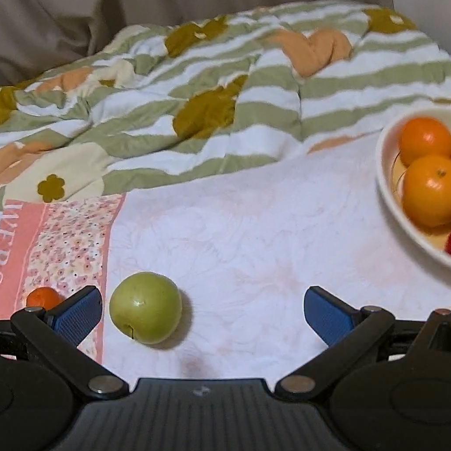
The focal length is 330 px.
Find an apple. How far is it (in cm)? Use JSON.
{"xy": [145, 313], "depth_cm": 22.1}
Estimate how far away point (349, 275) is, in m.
0.24
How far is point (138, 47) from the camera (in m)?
0.98
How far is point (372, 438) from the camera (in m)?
0.04
